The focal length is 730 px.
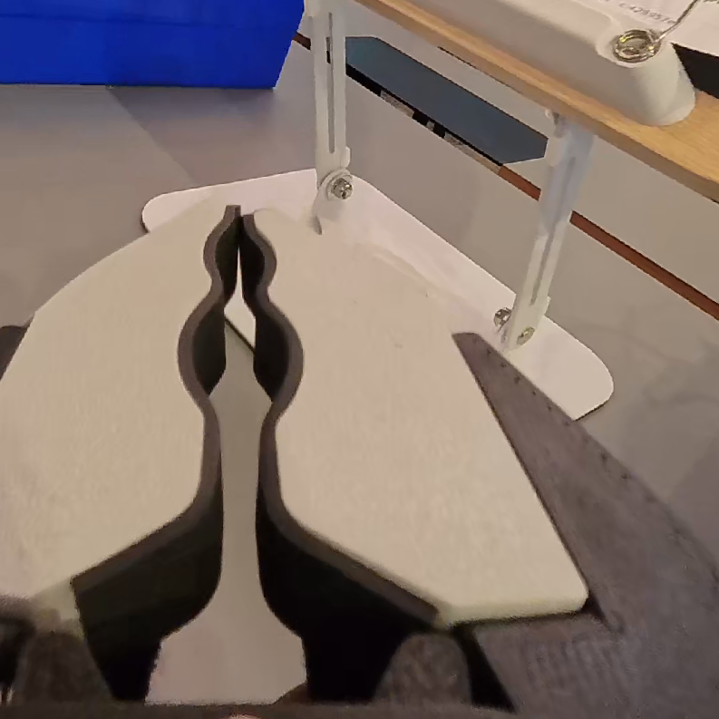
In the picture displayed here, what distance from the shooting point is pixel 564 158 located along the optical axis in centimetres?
26.8

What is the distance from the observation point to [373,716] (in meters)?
0.058

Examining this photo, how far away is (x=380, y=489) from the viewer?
79 millimetres

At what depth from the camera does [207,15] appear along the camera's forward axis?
18.81 inches

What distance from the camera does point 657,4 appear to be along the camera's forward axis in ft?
0.714

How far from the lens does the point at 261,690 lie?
22.9 centimetres

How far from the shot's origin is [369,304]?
0.102 metres
